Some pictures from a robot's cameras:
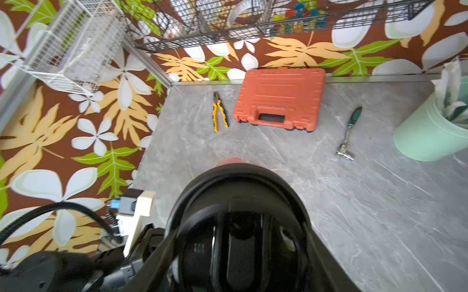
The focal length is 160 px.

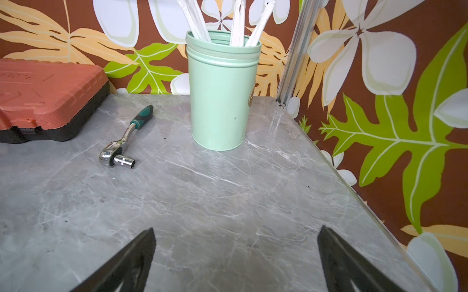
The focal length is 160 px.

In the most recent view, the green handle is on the left.
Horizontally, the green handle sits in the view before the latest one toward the right.
